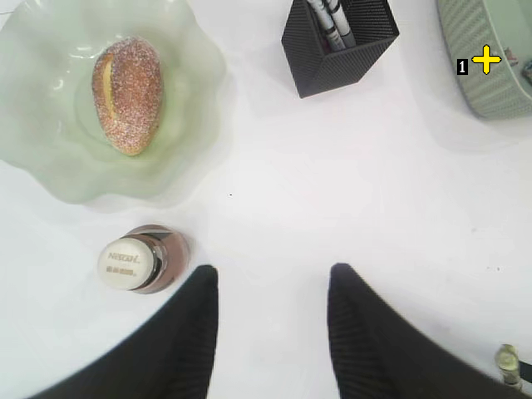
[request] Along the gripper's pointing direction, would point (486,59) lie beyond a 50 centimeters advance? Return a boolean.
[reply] false
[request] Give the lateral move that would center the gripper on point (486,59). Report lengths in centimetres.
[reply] right: 21 centimeters
